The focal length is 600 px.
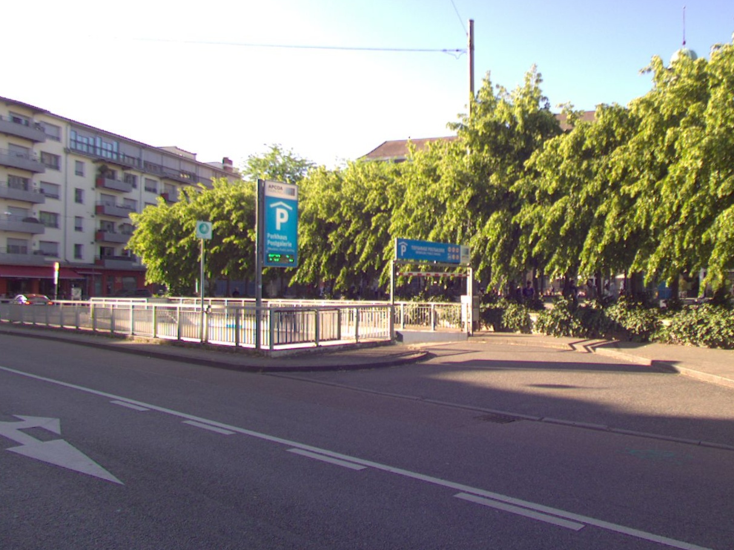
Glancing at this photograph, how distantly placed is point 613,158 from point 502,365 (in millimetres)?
6141

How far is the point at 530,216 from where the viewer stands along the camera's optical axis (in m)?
17.2

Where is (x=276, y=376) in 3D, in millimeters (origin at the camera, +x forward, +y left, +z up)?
(11680, 1695, -1886)

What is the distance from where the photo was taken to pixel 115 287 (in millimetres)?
69436

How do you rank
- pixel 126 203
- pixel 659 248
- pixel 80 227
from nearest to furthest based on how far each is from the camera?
pixel 659 248 < pixel 80 227 < pixel 126 203

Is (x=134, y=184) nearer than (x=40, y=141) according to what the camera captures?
No

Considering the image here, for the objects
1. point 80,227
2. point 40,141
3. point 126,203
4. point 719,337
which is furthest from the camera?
point 126,203

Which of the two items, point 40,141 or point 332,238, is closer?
point 332,238

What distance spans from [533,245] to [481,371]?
25.9ft

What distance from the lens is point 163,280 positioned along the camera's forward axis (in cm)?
3813

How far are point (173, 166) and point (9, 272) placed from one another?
26728mm

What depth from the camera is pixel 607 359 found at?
13.1 metres

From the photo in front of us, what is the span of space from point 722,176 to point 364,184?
16.8m

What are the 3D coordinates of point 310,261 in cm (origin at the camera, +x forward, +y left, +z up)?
(2933, 264, 65)

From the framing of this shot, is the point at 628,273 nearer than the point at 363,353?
No

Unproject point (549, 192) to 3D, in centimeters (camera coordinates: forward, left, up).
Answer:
(1694, -523, 229)

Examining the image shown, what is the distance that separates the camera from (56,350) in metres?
17.3

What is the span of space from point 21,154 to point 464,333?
5329 centimetres

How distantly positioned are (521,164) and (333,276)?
1224cm

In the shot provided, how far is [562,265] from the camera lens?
1753 cm

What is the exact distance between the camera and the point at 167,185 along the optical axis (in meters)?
77.4

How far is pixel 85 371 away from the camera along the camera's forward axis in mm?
12432

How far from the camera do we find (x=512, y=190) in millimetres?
17852
